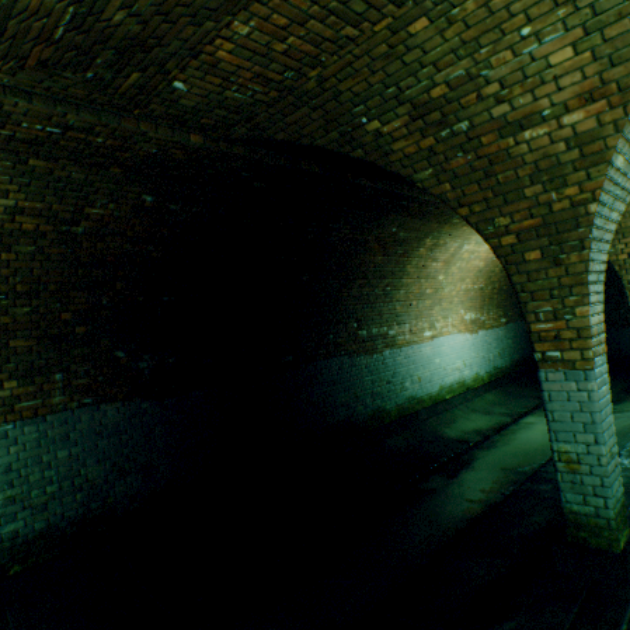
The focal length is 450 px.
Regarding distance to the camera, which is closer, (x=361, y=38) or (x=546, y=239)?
(x=361, y=38)

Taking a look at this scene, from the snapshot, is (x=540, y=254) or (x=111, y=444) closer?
(x=540, y=254)

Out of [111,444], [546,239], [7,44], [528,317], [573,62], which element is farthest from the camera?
[111,444]

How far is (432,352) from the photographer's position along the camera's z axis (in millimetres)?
11827

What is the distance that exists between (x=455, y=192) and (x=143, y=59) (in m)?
2.75

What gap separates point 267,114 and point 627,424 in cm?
940

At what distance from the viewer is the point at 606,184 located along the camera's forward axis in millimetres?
3610

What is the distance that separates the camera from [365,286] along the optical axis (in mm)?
9563

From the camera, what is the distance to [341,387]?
9100 mm

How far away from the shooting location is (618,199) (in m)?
4.02

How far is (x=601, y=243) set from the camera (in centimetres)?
403

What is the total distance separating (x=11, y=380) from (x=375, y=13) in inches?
202

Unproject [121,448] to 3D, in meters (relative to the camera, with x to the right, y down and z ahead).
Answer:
(-2.56, 1.77, 5.82)

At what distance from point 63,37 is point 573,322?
413 centimetres

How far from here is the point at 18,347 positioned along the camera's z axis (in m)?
5.03

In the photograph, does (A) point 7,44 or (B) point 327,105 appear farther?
(B) point 327,105

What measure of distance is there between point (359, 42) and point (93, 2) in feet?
5.97

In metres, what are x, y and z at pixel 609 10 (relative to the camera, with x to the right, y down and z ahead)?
(1.75, -1.81, 2.76)

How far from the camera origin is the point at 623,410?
1072 cm

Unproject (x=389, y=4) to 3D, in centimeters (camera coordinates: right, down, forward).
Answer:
(46, -191, 282)

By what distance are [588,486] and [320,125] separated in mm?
3958

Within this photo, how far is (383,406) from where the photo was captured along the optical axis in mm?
10052

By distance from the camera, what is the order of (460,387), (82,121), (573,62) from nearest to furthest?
1. (573,62)
2. (82,121)
3. (460,387)
